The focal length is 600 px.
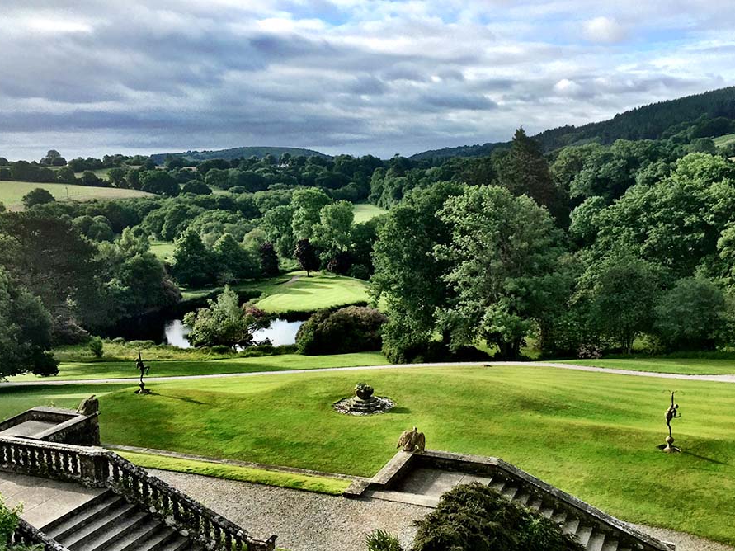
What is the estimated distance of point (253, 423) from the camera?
23.5 m

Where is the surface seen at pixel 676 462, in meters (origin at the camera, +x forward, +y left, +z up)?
(19.13, -9.73, -5.90)

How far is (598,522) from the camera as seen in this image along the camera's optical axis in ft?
51.9

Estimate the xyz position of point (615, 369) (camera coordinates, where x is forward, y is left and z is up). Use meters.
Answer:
(34.21, -14.02, -5.34)

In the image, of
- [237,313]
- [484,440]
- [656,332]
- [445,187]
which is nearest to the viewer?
[484,440]

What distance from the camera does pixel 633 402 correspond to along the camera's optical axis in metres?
25.7

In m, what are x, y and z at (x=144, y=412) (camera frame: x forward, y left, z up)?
(25.17, 9.33, -5.75)

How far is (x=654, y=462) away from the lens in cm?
1917

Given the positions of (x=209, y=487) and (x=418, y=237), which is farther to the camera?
(x=418, y=237)

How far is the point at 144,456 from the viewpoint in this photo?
20111 millimetres

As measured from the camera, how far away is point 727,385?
28661 mm

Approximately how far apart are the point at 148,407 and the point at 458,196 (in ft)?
99.5

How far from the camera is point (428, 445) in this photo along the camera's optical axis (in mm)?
21633

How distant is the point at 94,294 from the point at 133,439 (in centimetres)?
4711

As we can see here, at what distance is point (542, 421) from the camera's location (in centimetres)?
2301

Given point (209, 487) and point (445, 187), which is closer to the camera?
point (209, 487)

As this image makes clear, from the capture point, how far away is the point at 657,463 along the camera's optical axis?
753 inches

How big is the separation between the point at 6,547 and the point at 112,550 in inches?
150

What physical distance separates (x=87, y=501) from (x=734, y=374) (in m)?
32.0

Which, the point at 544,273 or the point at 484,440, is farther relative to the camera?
the point at 544,273

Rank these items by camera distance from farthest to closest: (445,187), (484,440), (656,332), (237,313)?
(237,313) > (445,187) > (656,332) > (484,440)

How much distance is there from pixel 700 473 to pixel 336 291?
61.0m

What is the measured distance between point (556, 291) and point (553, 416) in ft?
64.1
